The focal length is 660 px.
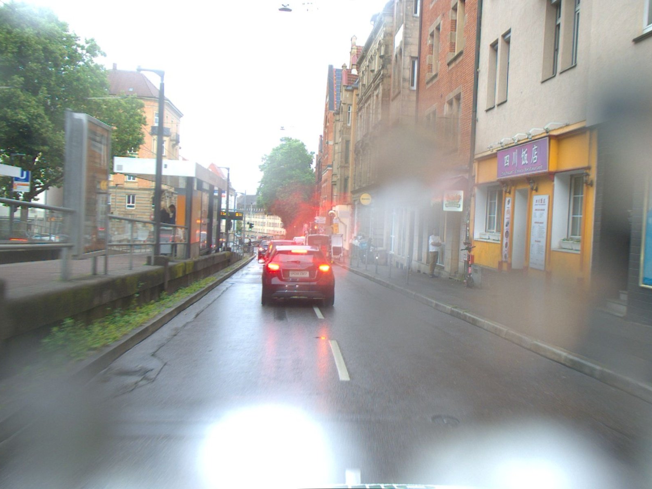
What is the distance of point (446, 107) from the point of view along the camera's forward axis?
1024 inches

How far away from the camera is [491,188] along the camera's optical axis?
20.9 metres

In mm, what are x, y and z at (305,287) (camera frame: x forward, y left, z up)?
(15121, 478, -934)

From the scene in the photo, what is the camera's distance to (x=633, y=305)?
37.8 ft

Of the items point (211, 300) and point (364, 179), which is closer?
point (211, 300)

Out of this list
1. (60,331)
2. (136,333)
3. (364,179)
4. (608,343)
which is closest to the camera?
(60,331)

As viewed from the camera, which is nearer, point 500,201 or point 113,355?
point 113,355

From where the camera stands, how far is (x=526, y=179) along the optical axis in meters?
16.4

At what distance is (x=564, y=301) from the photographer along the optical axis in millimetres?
14255

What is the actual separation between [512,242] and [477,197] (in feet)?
12.2

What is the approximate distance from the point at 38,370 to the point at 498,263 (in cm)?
1446

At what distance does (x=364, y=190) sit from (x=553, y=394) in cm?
4279

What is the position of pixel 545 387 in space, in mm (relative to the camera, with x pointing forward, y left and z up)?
(7480, -2526, -1567)

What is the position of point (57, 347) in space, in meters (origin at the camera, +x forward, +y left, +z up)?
(6.86, 2.76, -1.01)

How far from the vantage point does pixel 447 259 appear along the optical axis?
2491 cm

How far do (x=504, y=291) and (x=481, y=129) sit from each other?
566cm

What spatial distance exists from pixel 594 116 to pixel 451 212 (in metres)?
11.9

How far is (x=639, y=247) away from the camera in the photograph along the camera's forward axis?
450 inches

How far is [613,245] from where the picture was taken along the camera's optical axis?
12806 millimetres

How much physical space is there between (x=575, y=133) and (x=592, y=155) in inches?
33.9

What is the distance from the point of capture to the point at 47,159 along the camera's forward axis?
50.4 meters

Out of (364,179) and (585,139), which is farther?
(364,179)

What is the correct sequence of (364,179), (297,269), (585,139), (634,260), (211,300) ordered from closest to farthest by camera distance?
(634,260) < (585,139) < (297,269) < (211,300) < (364,179)
